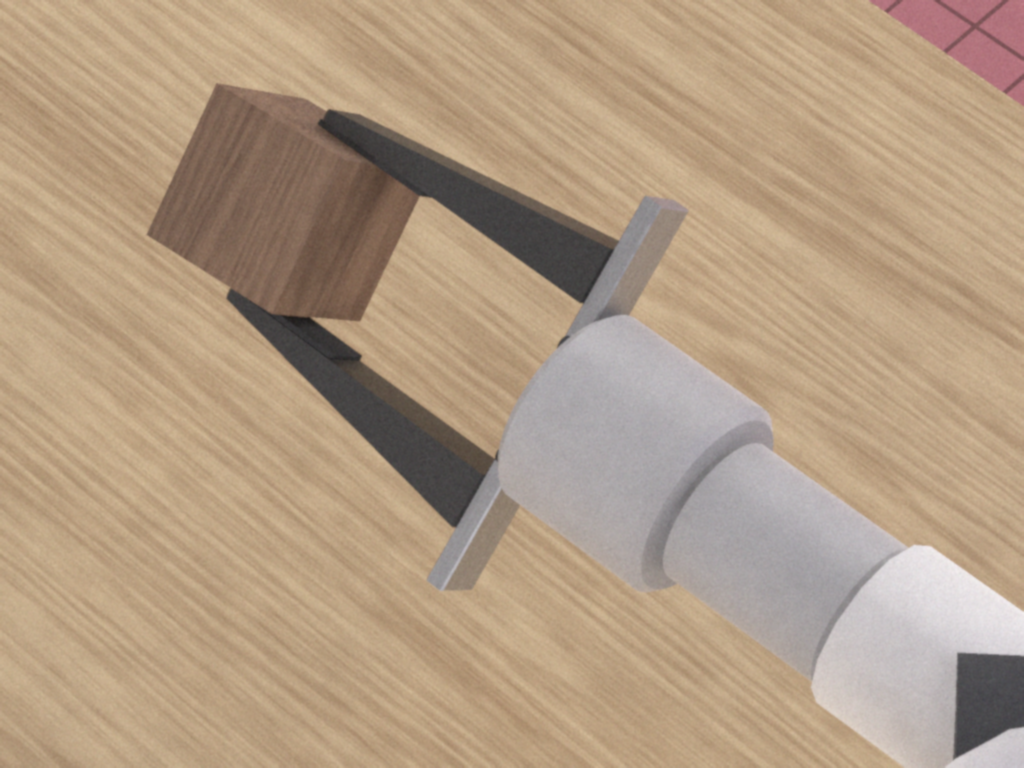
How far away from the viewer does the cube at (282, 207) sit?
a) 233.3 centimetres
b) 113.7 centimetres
b)
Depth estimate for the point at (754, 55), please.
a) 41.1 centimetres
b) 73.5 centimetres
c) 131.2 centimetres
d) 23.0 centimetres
c)
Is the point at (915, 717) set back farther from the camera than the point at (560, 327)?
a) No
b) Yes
a)
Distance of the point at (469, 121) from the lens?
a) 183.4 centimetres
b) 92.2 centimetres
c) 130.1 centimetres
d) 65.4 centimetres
c)
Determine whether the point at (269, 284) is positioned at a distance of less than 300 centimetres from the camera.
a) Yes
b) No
a)
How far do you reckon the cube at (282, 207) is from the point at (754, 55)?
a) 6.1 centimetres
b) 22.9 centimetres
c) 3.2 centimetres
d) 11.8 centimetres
b)
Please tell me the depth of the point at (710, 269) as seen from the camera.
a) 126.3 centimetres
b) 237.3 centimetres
a)
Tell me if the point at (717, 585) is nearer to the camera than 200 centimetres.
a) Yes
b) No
a)
